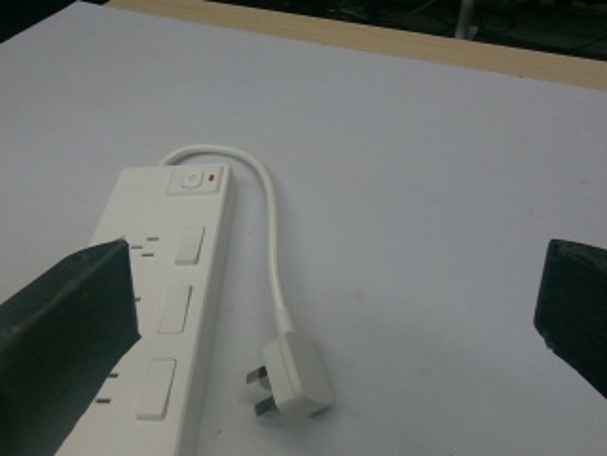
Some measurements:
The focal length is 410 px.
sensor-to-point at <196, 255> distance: 9.9 inches
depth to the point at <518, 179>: 12.2 inches
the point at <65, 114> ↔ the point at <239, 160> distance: 8.0 inches
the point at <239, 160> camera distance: 13.5 inches
